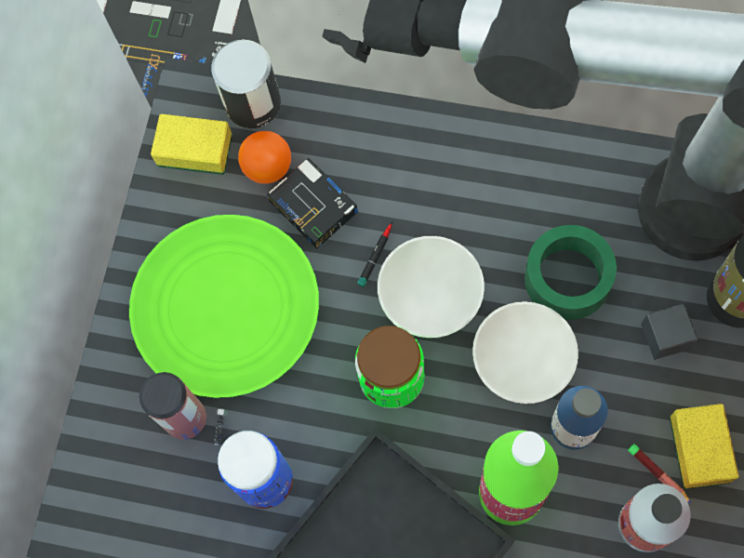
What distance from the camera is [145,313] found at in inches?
60.25

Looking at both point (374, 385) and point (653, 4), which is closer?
point (374, 385)

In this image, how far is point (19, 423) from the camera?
155.3 centimetres

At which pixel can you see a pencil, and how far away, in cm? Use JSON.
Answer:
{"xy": [655, 469], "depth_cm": 144.2}

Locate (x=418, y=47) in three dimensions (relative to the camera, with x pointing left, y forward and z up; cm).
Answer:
(-4.9, 129.1, 24.2)

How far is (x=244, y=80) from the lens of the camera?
1514 millimetres

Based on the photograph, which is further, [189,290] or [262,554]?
[189,290]

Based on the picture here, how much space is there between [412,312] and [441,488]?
0.221 metres

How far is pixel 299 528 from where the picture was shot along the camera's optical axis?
1439mm

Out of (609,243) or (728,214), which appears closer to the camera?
(728,214)

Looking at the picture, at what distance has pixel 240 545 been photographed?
1.450m

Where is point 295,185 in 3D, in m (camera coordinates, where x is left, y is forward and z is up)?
(0.097, 1.557, 0.118)

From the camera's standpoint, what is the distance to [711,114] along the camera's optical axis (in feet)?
4.248

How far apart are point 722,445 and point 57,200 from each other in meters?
0.859

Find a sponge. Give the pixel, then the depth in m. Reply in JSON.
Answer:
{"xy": [192, 144], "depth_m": 1.569}

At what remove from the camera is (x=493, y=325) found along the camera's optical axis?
1.493 metres

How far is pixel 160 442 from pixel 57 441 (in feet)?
0.915

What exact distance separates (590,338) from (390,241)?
276 mm

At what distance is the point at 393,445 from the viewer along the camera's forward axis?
4.798ft
